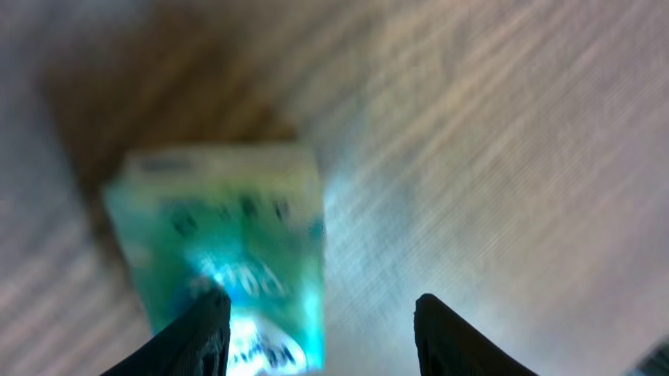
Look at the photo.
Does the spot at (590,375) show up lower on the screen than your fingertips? Yes.
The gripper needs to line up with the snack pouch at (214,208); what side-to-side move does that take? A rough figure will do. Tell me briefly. About 0.03 m to the left, I think.
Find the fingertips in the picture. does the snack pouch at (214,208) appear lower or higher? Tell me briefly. In the picture, the snack pouch at (214,208) appears higher than the fingertips.
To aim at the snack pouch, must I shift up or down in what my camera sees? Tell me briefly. Go up.
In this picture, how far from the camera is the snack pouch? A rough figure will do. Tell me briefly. The camera is 0.08 m from the snack pouch.
